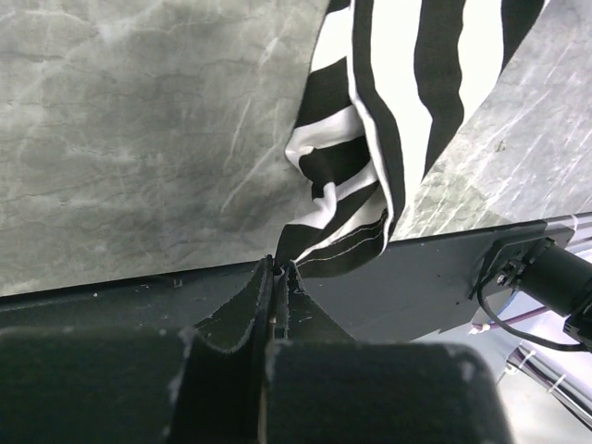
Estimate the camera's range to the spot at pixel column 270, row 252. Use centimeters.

18.9

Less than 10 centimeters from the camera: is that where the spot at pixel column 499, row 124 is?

No.

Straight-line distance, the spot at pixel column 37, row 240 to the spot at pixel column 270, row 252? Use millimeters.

101

